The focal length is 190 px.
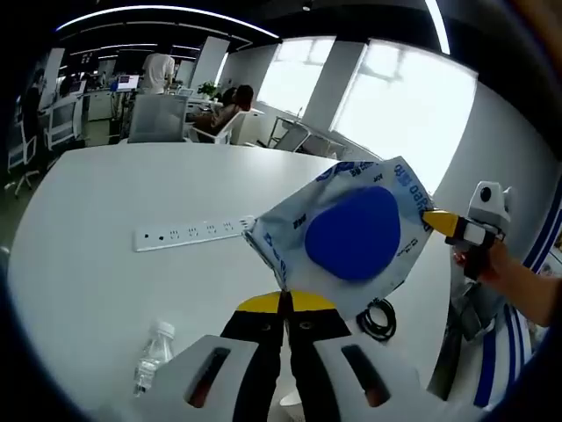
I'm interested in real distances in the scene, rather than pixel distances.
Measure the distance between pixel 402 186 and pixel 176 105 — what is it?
157.0 centimetres

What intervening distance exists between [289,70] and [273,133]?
5.293 feet

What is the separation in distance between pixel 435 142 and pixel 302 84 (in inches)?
100.88

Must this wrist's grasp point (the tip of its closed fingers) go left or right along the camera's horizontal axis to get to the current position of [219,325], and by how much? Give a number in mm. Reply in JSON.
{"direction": "left", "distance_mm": 96}

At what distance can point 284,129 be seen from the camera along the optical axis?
300.9 cm

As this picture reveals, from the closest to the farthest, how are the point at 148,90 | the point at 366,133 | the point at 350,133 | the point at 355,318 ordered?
the point at 355,318
the point at 148,90
the point at 366,133
the point at 350,133

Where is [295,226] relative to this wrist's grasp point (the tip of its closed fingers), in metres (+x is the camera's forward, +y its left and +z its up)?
(0.020, -0.010, 0.038)

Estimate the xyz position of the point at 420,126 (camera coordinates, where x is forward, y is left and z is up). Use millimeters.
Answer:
(1670, -1663, 1033)

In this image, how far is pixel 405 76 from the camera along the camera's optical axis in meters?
1.610

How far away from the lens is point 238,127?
3.105m

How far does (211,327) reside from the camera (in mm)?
217

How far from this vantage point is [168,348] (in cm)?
13.8

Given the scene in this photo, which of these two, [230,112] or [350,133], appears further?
[350,133]

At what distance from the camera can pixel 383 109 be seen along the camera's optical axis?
6.531 ft

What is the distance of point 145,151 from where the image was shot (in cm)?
55.2

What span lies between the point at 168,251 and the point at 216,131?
171.6 cm

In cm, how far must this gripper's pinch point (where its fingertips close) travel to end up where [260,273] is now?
23.0

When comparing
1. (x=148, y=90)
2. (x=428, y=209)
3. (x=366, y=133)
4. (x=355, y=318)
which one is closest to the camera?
(x=428, y=209)

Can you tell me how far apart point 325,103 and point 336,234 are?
302.7 centimetres

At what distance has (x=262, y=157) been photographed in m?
0.878

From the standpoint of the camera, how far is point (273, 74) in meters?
3.452

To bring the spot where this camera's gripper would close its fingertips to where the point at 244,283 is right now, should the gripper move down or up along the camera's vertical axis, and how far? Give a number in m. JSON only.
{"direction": "down", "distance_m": 0.081}

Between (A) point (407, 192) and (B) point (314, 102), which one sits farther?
(B) point (314, 102)

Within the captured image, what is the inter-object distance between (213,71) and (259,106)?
2.223 meters

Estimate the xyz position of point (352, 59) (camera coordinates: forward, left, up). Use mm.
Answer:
(2029, -1038, 2336)

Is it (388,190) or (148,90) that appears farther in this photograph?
(148,90)

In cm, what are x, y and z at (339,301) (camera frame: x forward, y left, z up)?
(14.6, -4.8, -8.1)
